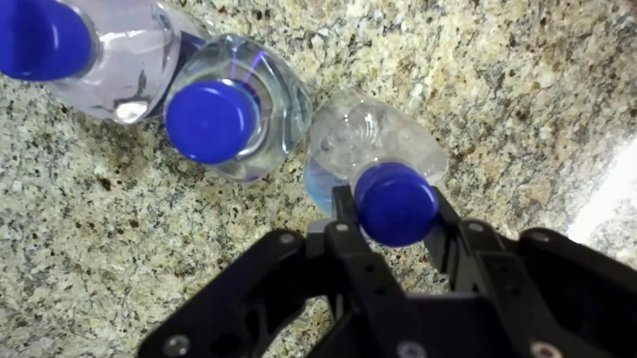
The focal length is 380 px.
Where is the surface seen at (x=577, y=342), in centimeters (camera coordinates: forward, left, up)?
(7.1, -4.9, -3.1)

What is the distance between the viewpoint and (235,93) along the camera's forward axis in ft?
0.44

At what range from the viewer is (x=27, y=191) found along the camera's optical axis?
0.33m

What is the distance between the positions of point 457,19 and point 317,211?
0.627 feet

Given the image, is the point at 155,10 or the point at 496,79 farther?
the point at 496,79

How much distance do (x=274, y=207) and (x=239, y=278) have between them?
0.761ft

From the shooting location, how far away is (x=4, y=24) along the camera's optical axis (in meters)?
0.13

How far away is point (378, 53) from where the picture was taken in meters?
0.30

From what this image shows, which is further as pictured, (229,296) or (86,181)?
(86,181)

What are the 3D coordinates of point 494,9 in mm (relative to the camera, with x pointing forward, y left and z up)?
(289, -135, 131)

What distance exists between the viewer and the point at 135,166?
0.32m

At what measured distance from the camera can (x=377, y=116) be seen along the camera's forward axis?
0.18 m

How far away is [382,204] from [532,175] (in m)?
0.24

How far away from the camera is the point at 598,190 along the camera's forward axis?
325 millimetres

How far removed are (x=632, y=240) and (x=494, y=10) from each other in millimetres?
239

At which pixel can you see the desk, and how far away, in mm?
(102, 279), 350 mm

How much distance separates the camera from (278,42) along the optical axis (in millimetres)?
296
